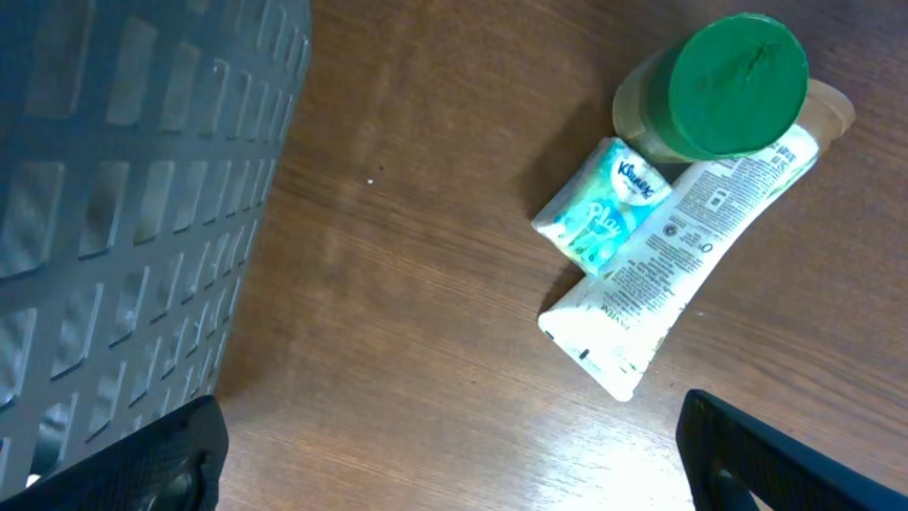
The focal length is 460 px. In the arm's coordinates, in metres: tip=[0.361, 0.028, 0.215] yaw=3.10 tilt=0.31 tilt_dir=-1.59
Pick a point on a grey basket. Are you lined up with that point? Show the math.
Grey basket: pixel (128, 185)
Where the gripper would land: (456, 257)
Error right in the image: about -0.090 m
Error up in the image: about 0.048 m
Image right, in the arm's axes = (cos(yaw), sin(yaw)) = (cos(3.10), sin(3.10)) = (-0.999, 0.042)
Image up, in the arm's axes = (-sin(yaw), cos(yaw)) = (-0.042, -0.999)
Move = error right * image right + error up * image up = -0.090 * (-0.999, 0.042) + 0.048 * (-0.042, -0.999) = (0.088, -0.052) m
Goal = tip + move = (0.361, 0.028) + (0.088, -0.052) = (0.449, -0.024) m
Length of the move = sqrt(0.088^2 + (-0.052)^2) = 0.102 m
Lined up (within 0.02 m)? 0.102 >= 0.02, so no
